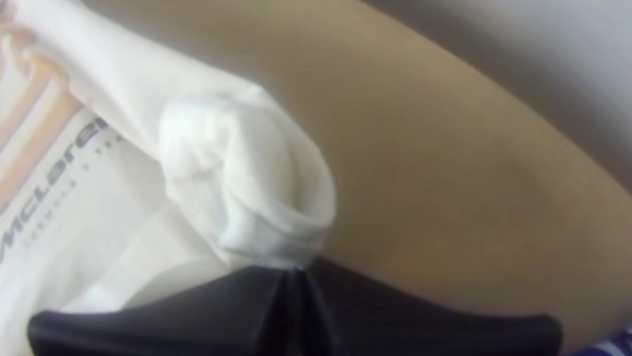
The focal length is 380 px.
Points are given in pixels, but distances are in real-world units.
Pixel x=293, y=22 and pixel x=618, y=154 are 38.4 cm apart.
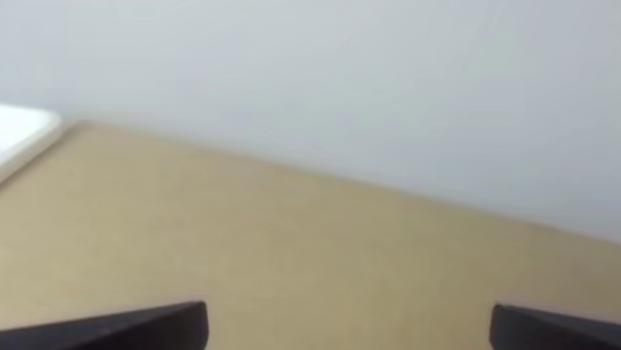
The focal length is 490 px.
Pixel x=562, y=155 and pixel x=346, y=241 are 51.8 cm apart.
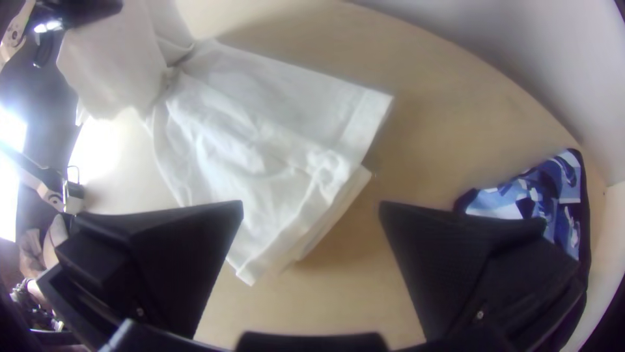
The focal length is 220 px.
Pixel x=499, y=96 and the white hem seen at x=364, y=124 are 18.8 cm apart.
